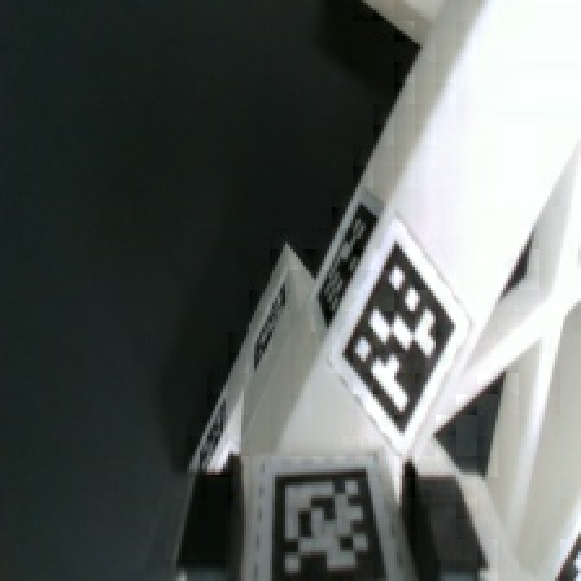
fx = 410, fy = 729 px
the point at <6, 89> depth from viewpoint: 7.0 in
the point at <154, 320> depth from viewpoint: 7.6 in
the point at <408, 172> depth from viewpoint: 3.6 in
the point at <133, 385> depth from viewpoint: 7.7 in
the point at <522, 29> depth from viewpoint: 3.5 in
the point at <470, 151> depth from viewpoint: 3.6 in
